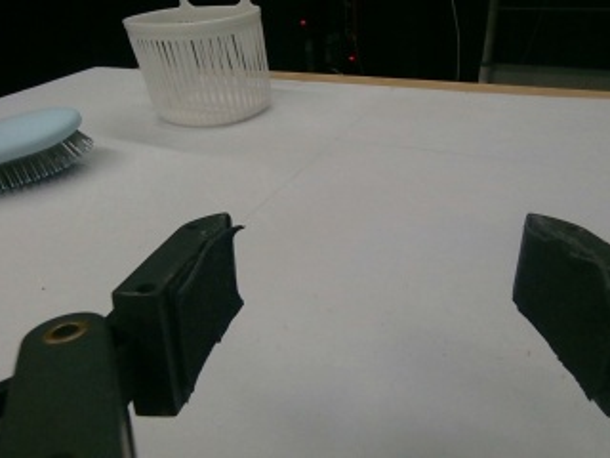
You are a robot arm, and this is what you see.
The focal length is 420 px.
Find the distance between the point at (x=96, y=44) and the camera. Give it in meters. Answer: Close to 1.332 meters.
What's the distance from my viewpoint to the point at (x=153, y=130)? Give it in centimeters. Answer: The point at (x=153, y=130) sits about 42.4 centimeters away.
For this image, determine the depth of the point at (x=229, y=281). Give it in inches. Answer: Depth: 3.7 inches.
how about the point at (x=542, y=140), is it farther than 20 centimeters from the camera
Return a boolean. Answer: true
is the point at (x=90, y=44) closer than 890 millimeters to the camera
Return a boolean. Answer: false
